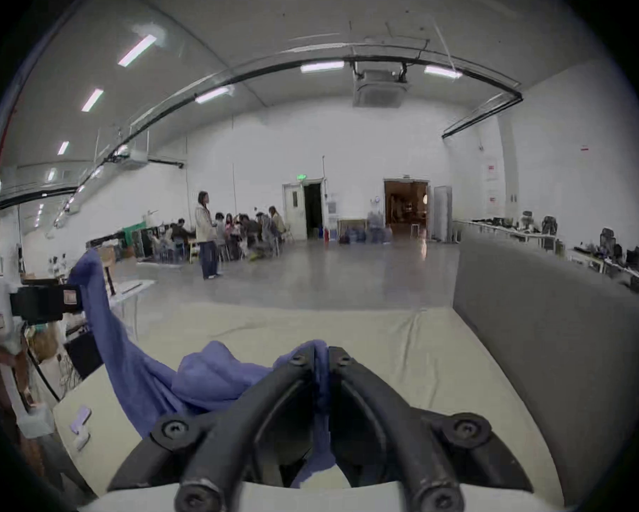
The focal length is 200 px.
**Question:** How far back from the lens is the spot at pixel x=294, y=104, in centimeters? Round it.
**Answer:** 596cm

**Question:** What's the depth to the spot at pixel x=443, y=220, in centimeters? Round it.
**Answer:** 550cm

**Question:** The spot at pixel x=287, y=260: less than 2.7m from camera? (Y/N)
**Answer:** N

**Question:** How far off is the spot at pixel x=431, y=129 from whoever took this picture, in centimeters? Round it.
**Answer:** 556cm

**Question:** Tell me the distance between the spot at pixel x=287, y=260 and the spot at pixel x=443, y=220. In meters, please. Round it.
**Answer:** 4.87m

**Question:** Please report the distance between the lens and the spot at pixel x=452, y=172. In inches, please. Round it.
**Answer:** 229in

